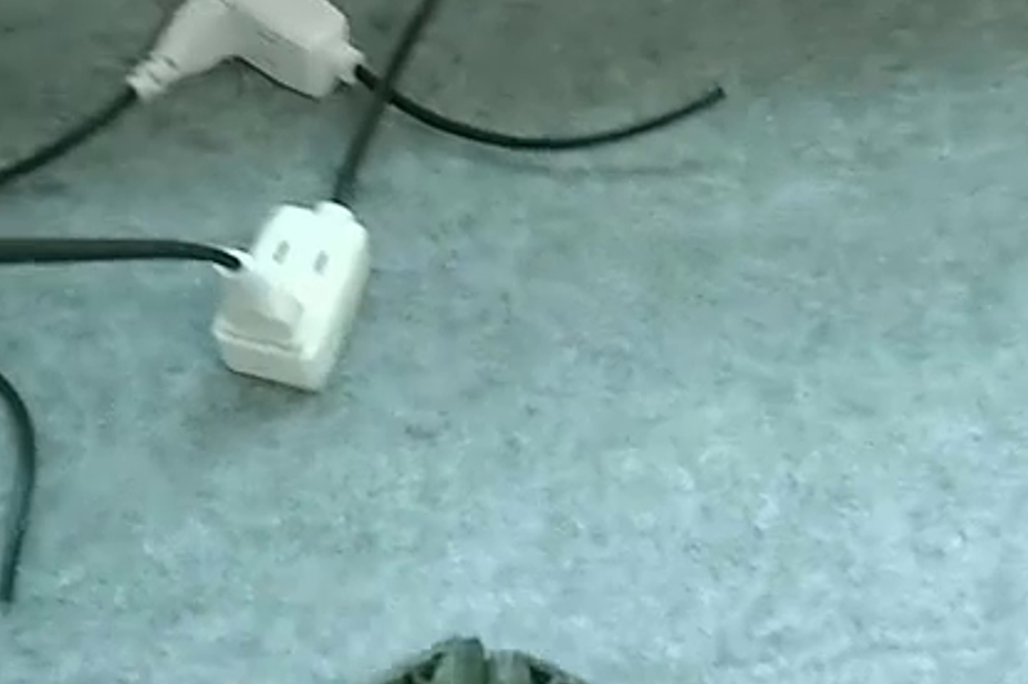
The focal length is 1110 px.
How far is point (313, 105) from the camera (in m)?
0.38
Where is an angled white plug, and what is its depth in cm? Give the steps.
Position in the image: (288, 308)
Edge pixels: (269, 377), (315, 208)
Size in pixels = sqrt((315 - 269)^2 + (377 - 208)^2) = 175 px
Actual size: about 5.1 cm
Distance = focal length * actual size / size in pixels = 1110 * 5.1 / 175 = 32.3 cm
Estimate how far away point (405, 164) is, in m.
0.37
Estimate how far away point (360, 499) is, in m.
0.31
